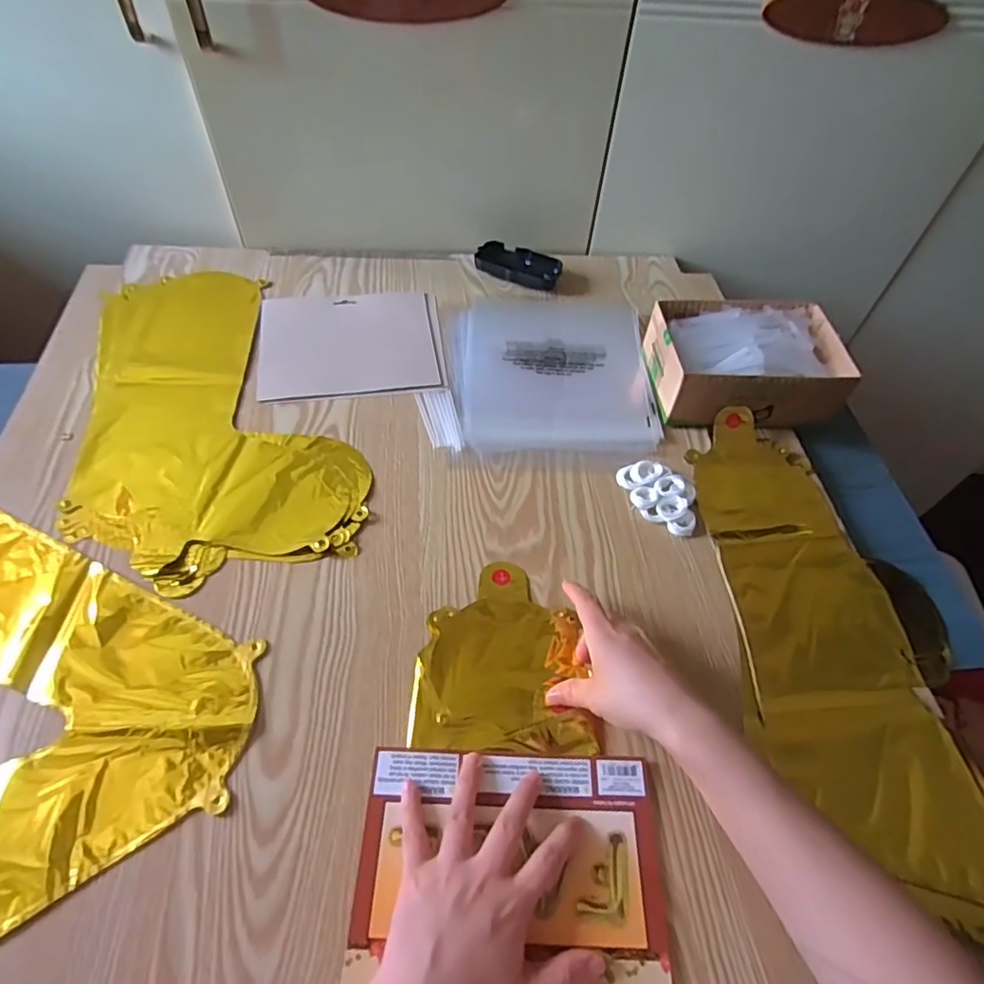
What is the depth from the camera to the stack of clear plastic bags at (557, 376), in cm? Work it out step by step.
Opposite edges: (452, 376), (648, 376)
Real size across the view ≈ 21.8 cm
Size in pixels = 648 - 452 = 196 px
Focal length ≈ 590 px
Distance from the camera = focal length × real size / size in pixels = 590 × 21.8 / 196 = 65.6 cm
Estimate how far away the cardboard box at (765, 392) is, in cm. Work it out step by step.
Opposite edges: (646, 366), (859, 370)
Real size across the view ≈ 22.6 cm
Size in pixels = √((859 - 646)² + (370 - 366)²) = 213 px
Distance from the camera = focal length × real size / size in pixels = 590 × 22.6 / 213 = 62.6 cm
